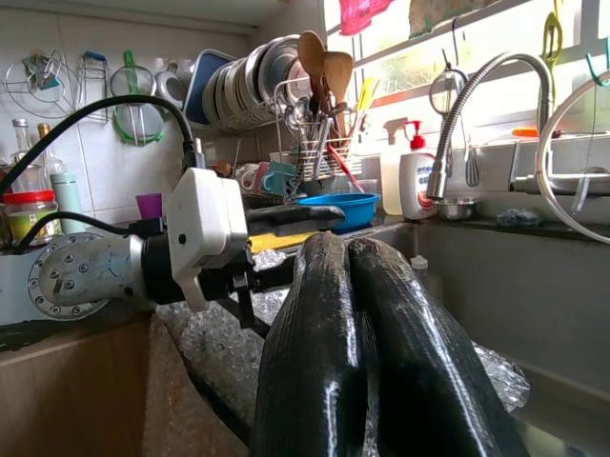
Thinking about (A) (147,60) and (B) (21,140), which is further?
(A) (147,60)

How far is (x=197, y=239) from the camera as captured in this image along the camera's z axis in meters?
0.176

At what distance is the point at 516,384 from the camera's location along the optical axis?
190mm

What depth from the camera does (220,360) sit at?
294mm

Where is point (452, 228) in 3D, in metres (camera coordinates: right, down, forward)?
(0.265, 0.011, 0.682)

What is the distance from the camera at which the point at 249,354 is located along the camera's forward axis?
0.270 m

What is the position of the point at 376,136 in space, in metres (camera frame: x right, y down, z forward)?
(0.168, -0.204, 0.896)

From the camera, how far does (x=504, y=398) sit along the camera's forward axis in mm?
179

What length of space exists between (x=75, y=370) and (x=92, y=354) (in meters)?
0.031

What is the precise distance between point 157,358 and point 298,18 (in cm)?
95.2

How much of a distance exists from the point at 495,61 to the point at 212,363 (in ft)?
1.681

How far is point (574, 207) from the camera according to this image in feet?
1.608

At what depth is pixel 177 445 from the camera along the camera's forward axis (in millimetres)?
328

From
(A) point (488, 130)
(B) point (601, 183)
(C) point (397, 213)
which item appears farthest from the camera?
(C) point (397, 213)

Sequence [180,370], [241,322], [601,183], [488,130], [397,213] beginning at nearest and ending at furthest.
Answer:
1. [241,322]
2. [180,370]
3. [601,183]
4. [488,130]
5. [397,213]

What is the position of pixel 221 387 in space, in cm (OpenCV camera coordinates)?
(-6.5, 12.7, 28.5)

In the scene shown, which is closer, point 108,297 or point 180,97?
point 108,297

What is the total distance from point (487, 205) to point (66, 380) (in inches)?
29.12

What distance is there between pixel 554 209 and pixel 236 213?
0.504m

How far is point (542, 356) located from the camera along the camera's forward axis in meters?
0.578

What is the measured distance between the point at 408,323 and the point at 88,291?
0.735 ft

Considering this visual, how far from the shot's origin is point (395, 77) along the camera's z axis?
2.786ft

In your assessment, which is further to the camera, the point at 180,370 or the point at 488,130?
the point at 488,130
